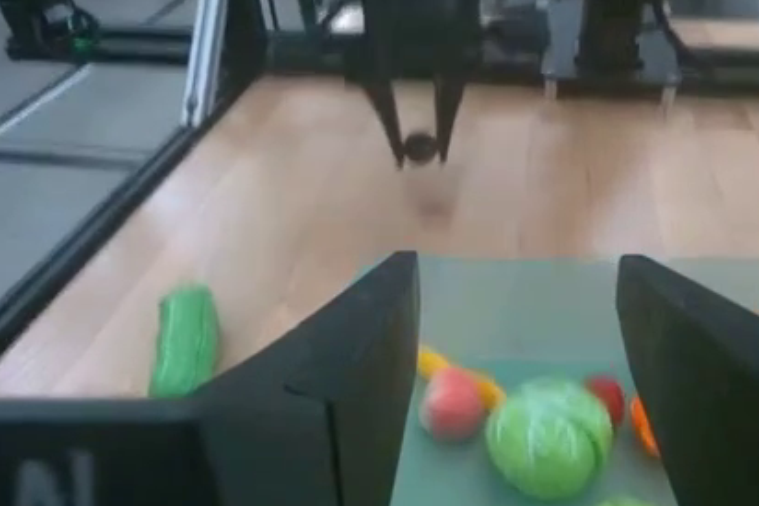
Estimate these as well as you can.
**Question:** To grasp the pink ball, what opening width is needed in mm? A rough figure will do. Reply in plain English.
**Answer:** 29 mm

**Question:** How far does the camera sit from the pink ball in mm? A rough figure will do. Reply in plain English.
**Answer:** 275 mm.

